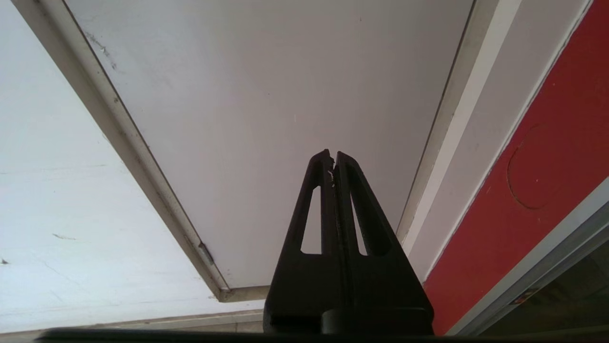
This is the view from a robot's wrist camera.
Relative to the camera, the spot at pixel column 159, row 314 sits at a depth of 1045 millimetres.
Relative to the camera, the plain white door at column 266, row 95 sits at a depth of 476 millimetres.
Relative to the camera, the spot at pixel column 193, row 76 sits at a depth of 443 millimetres.
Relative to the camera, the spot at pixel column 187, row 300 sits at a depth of 977 millimetres.
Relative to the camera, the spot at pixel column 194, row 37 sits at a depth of 402 millimetres.
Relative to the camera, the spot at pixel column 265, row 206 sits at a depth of 687 millimetres.
